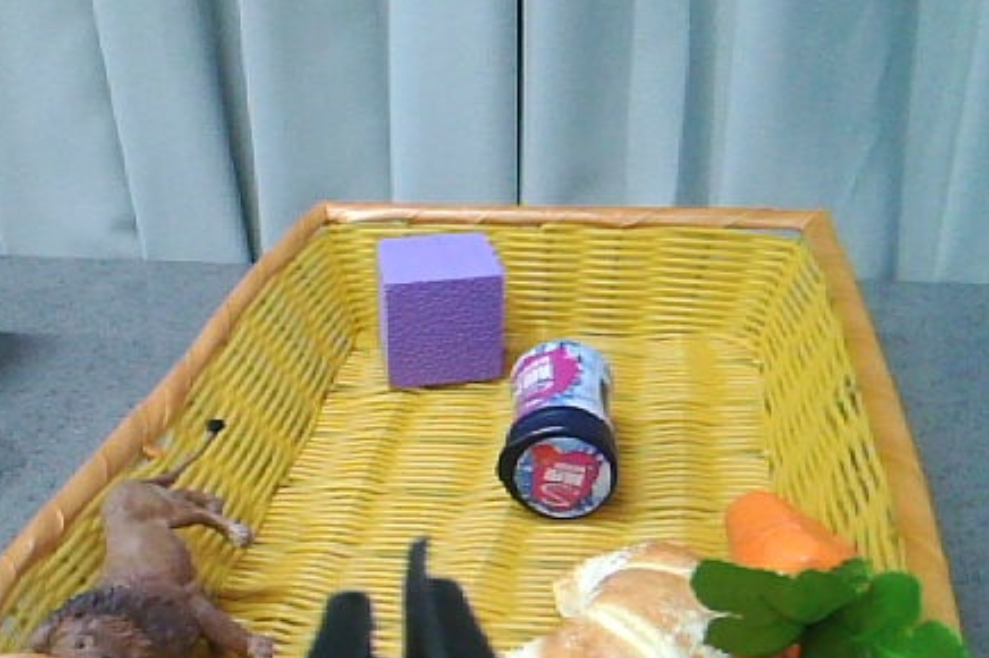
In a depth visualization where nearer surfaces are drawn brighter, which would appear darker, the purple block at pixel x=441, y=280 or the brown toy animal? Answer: The purple block
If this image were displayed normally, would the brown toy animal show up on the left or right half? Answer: Left
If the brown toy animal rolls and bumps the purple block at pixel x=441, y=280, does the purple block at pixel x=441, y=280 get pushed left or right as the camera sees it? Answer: Right
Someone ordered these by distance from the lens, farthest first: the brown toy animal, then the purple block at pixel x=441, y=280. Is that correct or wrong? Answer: Wrong
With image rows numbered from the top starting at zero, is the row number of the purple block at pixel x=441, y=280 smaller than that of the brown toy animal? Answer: Yes
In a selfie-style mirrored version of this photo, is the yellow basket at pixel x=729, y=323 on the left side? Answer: Yes
